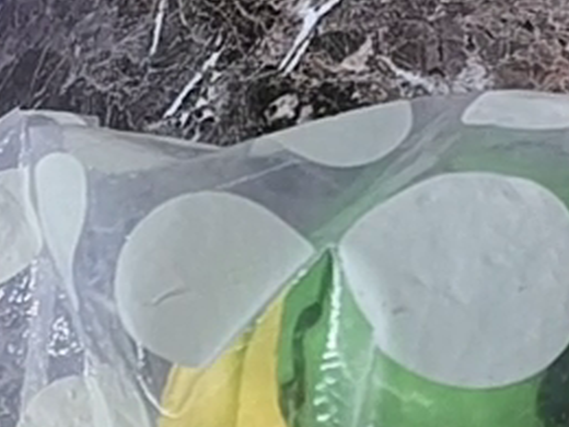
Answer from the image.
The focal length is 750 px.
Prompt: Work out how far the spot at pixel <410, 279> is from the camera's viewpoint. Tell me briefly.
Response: The distance from the camera to the spot at pixel <410, 279> is 3.6 inches.

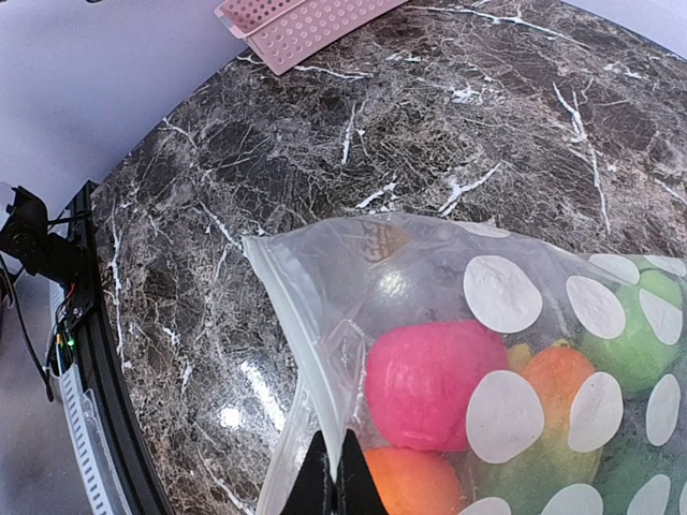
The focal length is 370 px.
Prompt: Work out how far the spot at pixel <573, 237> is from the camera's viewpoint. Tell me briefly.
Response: The distance from the camera to the spot at pixel <573, 237> is 9.1 inches.

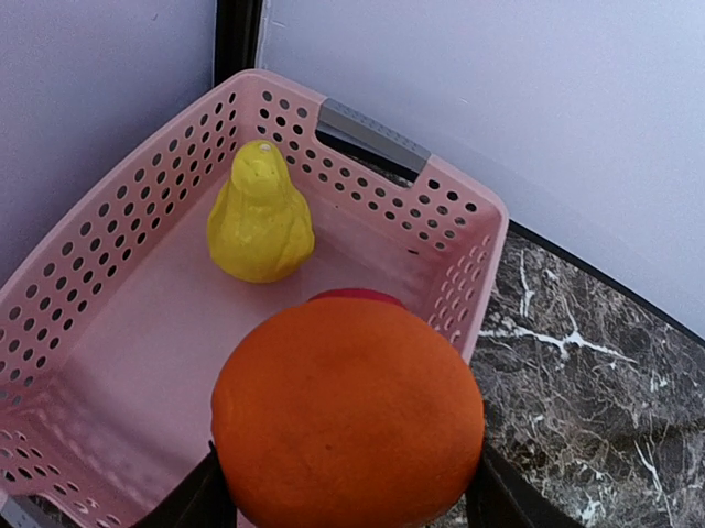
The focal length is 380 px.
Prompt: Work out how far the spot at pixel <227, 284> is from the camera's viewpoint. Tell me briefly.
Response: The distance from the camera to the spot at pixel <227, 284> is 9.7 inches.

